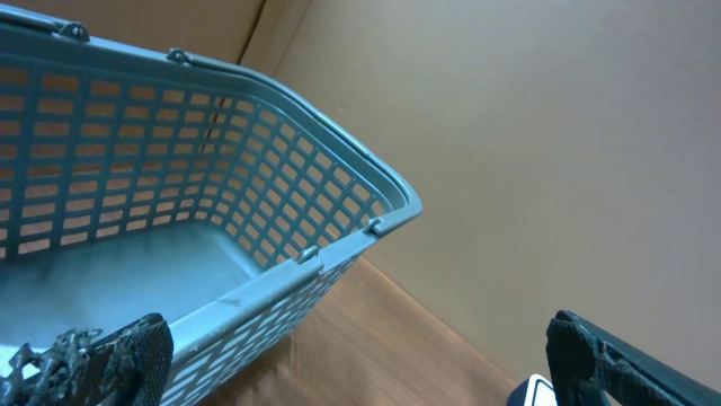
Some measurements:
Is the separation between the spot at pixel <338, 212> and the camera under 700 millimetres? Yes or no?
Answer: Yes.
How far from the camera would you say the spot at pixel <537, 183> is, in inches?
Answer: 25.9 inches.
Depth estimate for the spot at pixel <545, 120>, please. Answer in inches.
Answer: 24.8 inches.
